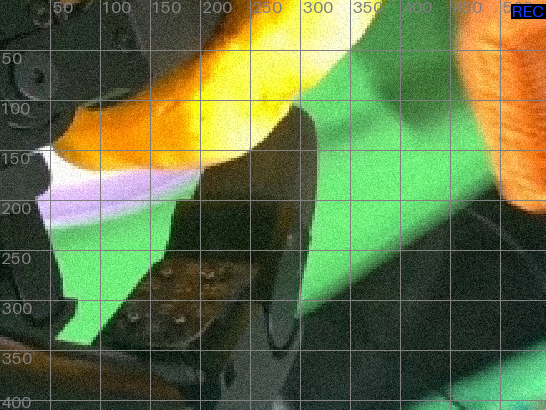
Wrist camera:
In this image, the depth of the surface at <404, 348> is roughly 82.6 centimeters.
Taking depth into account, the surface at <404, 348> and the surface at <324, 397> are 11.6 centimeters apart.
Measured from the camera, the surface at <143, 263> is 37.7 centimeters away.
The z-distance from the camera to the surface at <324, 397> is 84.4 centimeters.
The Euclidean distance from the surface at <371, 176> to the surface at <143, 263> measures 14.7 centimeters.
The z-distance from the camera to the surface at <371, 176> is 41.7 centimeters.
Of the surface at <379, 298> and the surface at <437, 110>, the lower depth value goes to the surface at <437, 110>.
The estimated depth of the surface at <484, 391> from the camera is 77.8 centimeters.
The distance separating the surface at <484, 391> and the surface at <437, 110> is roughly 48.7 centimeters.
